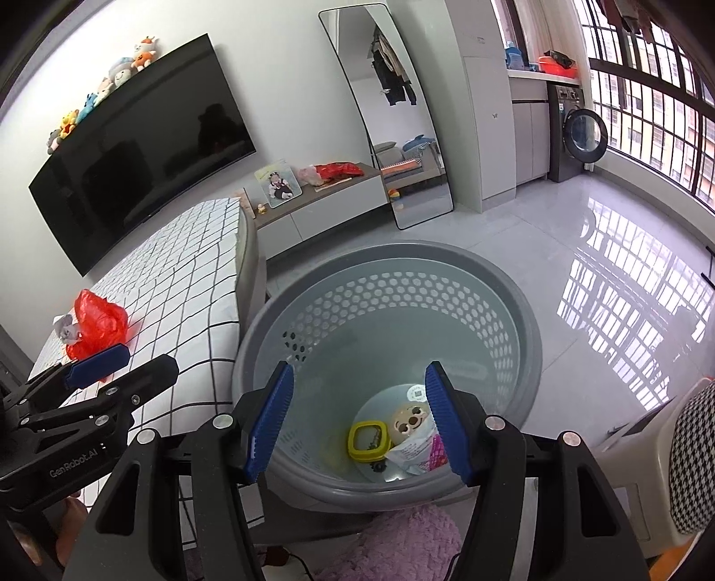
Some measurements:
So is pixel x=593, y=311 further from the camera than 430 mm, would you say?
Yes
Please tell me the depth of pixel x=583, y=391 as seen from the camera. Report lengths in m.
0.680
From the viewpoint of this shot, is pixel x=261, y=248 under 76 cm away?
Yes
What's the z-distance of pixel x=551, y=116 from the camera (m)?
1.264
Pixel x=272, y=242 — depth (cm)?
140.7
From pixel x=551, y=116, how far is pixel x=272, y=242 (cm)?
213.0
